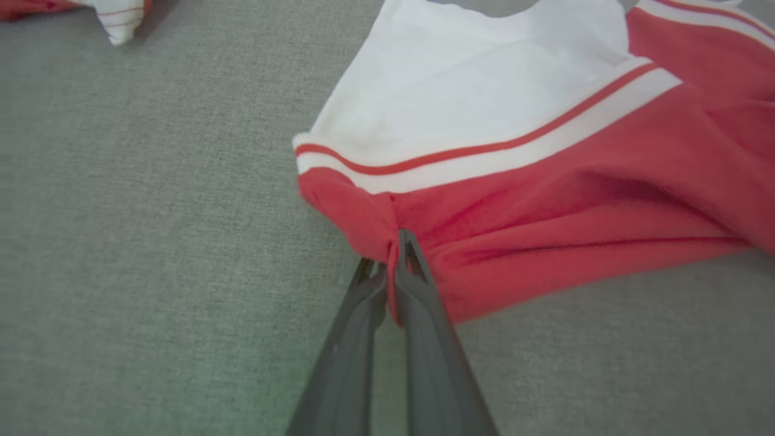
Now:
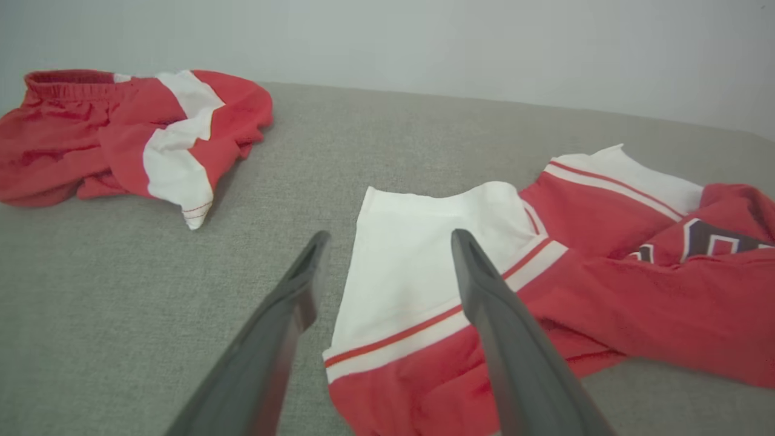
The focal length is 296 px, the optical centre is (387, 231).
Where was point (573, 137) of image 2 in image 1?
out of view
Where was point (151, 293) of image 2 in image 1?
[59, 125]
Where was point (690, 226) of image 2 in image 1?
out of view
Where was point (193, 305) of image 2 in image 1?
[107, 140]
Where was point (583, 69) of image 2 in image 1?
out of view
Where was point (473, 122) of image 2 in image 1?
out of view
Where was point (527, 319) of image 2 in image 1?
on the gripper
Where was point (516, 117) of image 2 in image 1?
out of view
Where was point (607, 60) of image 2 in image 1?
out of view
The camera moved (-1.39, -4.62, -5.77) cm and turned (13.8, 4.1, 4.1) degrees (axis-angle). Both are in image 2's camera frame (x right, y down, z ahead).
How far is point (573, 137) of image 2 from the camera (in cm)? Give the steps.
Match in image 1: out of view, so can't triangulate
Estimated depth ≈ 33.3 cm
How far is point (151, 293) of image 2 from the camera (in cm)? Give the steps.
Match in image 1: (59, 125)
Lens distortion: too large to triangulate
Estimated depth ≈ 17.8 cm
